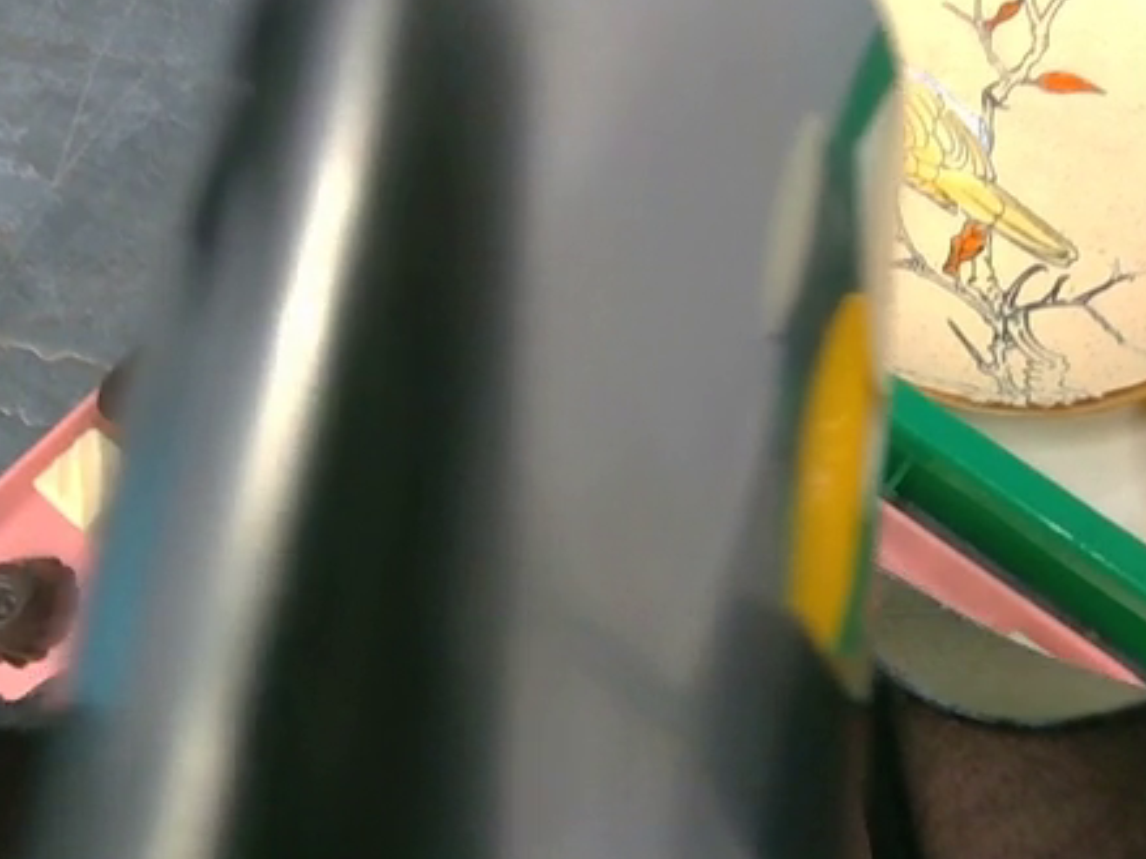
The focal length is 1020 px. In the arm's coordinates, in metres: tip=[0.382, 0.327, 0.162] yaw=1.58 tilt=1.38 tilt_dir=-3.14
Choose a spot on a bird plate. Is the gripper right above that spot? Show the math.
Bird plate: pixel (1108, 194)
Spot straight below the gripper: (574, 678)
Gap right in the image ≈ 0.168 m
Gap up in the image ≈ 0.141 m
Image right, in the arm's axes = (cos(yaw), sin(yaw)) = (cos(1.58), sin(1.58)) = (-0.009, 1.000)
Image up, in the arm's axes = (-sin(yaw), cos(yaw)) = (-1.000, -0.009)
Move = gap right × image right + gap up × image up = 0.168 × (-0.009, 1.000) + 0.141 × (-1.000, -0.009) = (-0.143, 0.167) m
Goal = tip + move = (0.382, 0.327) + (-0.143, 0.167) = (0.239, 0.494) m
Length of the move = √((-0.143)² + 0.167²) = 0.220 m
Lined up (within 0.02 m)? 0.220 ≥ 0.02, so no
